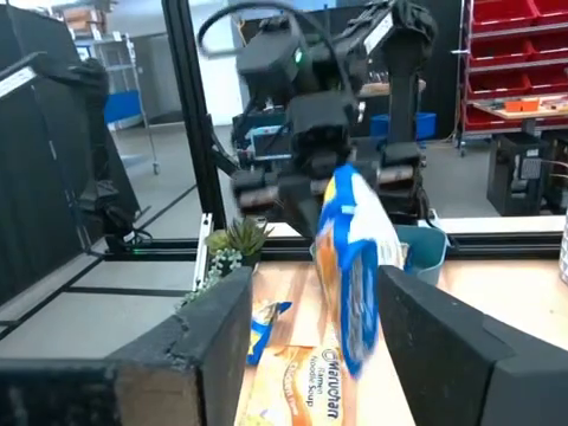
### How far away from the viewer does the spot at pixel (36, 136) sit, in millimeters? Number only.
2511

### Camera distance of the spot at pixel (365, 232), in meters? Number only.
0.250

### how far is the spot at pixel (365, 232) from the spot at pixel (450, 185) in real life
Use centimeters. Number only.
338.4

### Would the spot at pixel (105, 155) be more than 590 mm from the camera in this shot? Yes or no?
Yes.

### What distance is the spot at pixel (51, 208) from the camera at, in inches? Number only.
103.1

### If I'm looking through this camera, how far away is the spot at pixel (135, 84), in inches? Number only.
166.7

